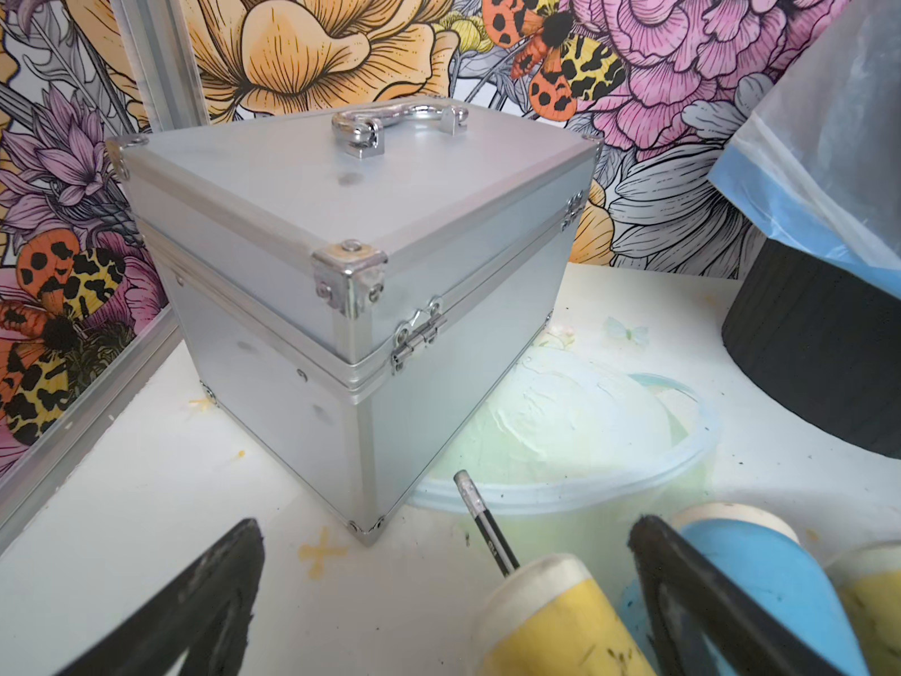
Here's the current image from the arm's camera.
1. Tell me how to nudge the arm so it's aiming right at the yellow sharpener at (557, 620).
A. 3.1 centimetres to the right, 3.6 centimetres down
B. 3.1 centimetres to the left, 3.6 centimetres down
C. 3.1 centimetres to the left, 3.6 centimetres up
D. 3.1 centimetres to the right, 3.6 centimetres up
A.
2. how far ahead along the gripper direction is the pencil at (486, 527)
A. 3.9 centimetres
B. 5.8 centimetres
A.
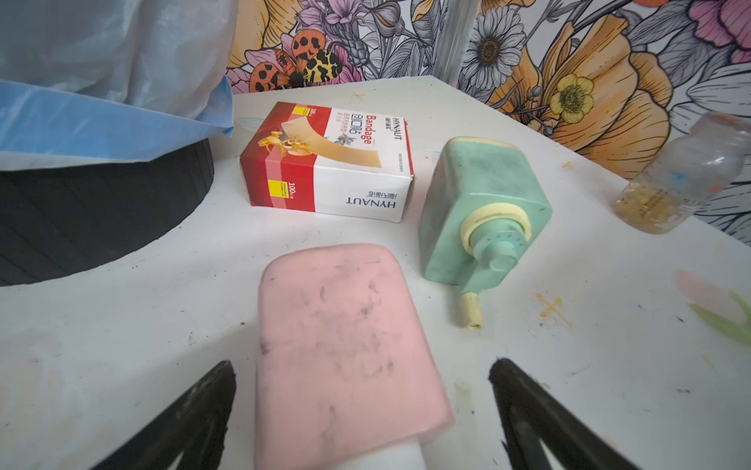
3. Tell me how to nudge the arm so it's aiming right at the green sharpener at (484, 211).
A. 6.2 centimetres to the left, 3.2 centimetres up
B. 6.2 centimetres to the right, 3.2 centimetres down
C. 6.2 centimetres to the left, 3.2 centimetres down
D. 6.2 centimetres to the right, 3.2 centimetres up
D.
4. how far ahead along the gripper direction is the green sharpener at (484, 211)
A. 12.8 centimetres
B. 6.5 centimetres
B.
